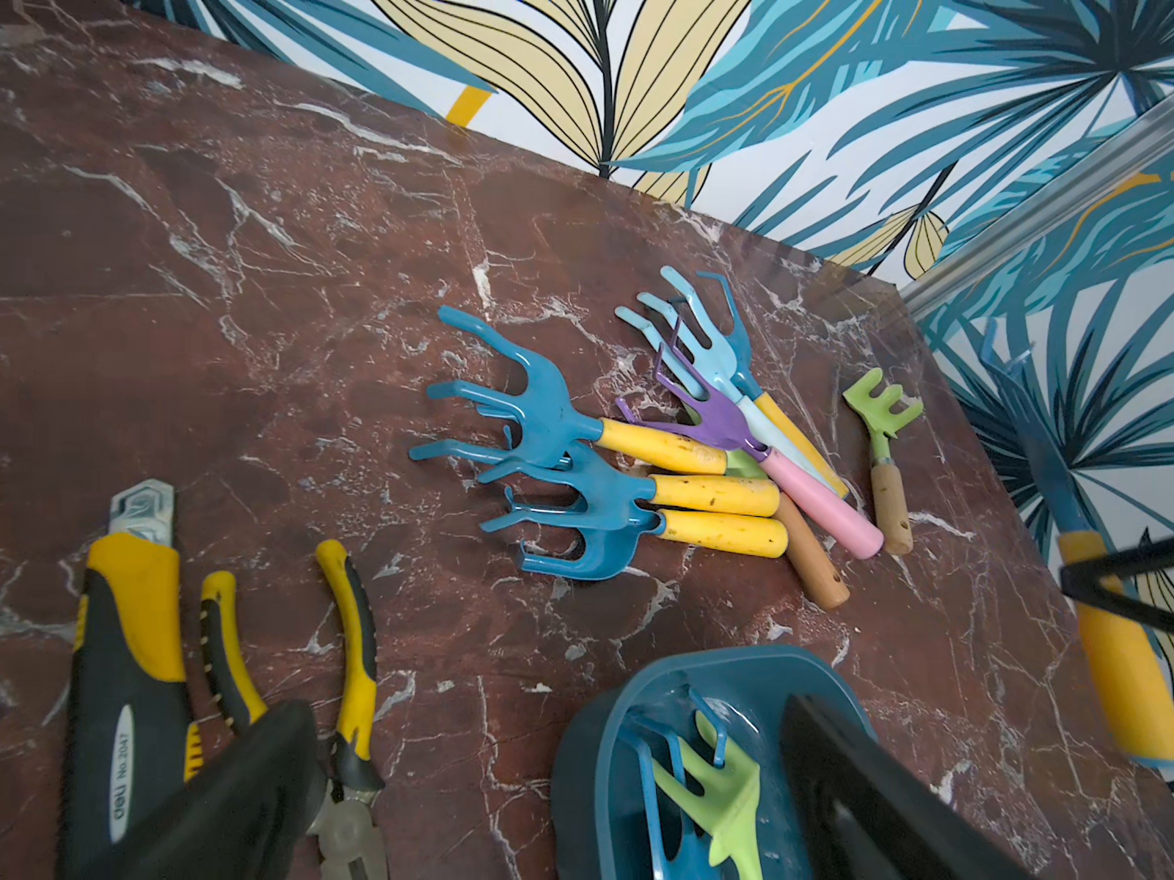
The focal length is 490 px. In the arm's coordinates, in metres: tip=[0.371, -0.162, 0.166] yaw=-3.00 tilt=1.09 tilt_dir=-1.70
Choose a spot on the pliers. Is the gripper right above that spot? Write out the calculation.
Pliers: pixel (340, 808)
Spot straight below the gripper: (383, 743)
Gap right in the picture: about -0.015 m
Gap up in the picture: about -0.020 m
Picture right, in the arm's axes = (cos(yaw), sin(yaw)) = (cos(-3.00), sin(-3.00)) = (-0.990, -0.141)
Picture up, in the arm's axes = (-sin(yaw), cos(yaw)) = (0.141, -0.990)
Move = gap right * picture right + gap up * picture up = -0.015 * (-0.990, -0.141) + (-0.020) * (0.141, -0.990) = (0.012, 0.022) m
Target = tip + move = (0.371, -0.162) + (0.012, 0.022) = (0.383, -0.140) m
Distance to move = sqrt(0.012^2 + 0.022^2) = 0.025 m
Lined up (within 0.02 m)? 0.025 >= 0.02, so no
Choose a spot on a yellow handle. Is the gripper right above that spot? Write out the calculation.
Yellow handle: pixel (751, 536)
Spot straight below the gripper: (383, 743)
Gap right in the picture: about 0.218 m
Gap up in the picture: about 0.116 m
Picture right, in the arm's axes = (cos(yaw), sin(yaw)) = (cos(-3.00), sin(-3.00)) = (-0.990, -0.141)
Picture up, in the arm's axes = (-sin(yaw), cos(yaw)) = (0.141, -0.990)
Move = gap right * picture right + gap up * picture up = 0.218 * (-0.990, -0.141) + 0.116 * (0.141, -0.990) = (-0.199, -0.146) m
Target = tip + move = (0.371, -0.162) + (-0.199, -0.146) = (0.172, -0.308) m
Distance to move = sqrt((-0.199)^2 + (-0.146)^2) = 0.247 m
Lined up (within 0.02 m)? 0.247 >= 0.02, so no
